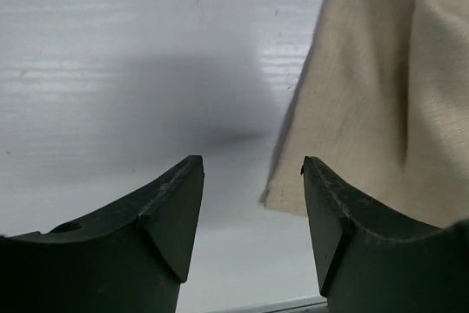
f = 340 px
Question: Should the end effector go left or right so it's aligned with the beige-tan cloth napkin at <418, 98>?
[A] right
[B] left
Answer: A

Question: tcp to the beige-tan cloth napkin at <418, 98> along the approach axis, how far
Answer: 1.6 cm.

